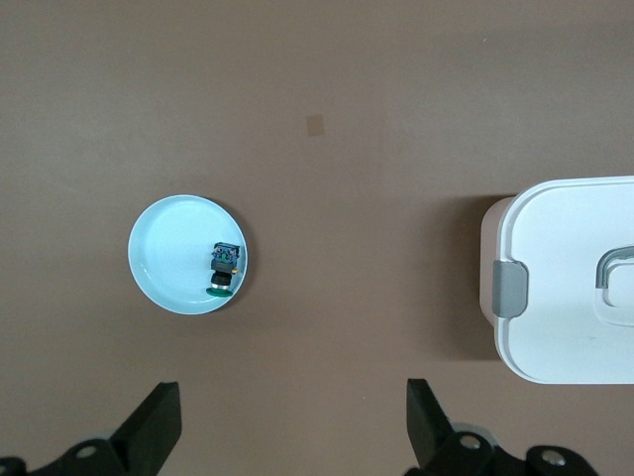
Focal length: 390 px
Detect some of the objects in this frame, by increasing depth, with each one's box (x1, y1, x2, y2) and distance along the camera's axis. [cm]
- white plastic storage box: [480, 177, 634, 384]; 42.4 cm
- small toy figure: [206, 242, 240, 298]; 57.2 cm
- light blue plate: [128, 195, 248, 314]; 60.0 cm

